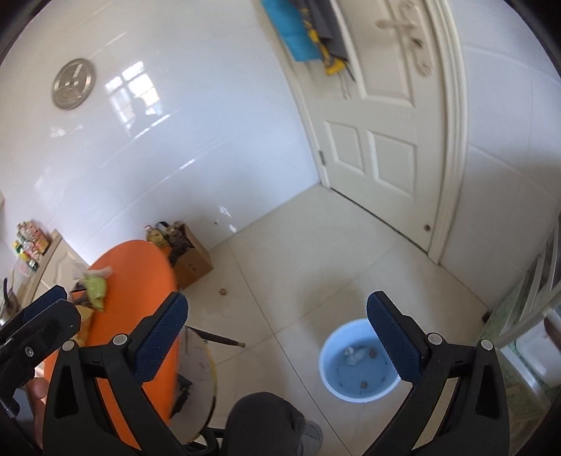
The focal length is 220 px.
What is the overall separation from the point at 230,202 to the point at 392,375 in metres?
1.265

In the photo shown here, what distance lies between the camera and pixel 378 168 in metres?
0.922

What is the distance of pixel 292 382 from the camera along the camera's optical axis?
27.75 inches

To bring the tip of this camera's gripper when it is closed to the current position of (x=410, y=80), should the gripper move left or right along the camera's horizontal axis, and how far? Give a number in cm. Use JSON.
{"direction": "right", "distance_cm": 43.0}

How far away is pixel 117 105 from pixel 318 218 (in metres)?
1.363

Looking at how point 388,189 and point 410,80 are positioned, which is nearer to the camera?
point 410,80

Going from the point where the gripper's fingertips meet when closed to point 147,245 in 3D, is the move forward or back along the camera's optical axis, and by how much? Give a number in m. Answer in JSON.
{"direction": "forward", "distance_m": 0.269}

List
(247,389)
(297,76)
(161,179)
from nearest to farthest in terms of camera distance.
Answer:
(247,389) → (297,76) → (161,179)

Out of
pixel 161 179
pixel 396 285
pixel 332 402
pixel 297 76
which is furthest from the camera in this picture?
pixel 161 179

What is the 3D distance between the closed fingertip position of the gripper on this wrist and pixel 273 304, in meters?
0.937

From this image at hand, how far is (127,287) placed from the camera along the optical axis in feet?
1.045

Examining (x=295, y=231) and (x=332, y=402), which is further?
(x=295, y=231)

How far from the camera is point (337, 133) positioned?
3.415ft

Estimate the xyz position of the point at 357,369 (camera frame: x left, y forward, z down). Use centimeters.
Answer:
(-30.4, 63.5, 51.3)

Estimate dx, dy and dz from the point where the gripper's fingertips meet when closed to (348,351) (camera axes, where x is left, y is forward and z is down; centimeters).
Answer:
(-26.4, 53.2, 40.1)

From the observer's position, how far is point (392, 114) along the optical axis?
639mm

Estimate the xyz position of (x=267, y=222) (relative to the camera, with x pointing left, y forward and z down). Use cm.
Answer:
(5.8, 147.0, -5.8)

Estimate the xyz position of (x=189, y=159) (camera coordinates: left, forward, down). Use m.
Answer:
(0.485, 1.110, -0.404)

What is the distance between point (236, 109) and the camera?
1.075 meters

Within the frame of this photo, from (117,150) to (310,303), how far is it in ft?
4.197

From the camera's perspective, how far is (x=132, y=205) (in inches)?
42.16

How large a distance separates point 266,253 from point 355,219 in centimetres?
56.7

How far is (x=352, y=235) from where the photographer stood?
1142 millimetres

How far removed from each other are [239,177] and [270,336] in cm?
92.9

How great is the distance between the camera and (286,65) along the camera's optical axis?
0.969m

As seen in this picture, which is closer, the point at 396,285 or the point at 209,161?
the point at 396,285

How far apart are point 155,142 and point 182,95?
0.297 meters
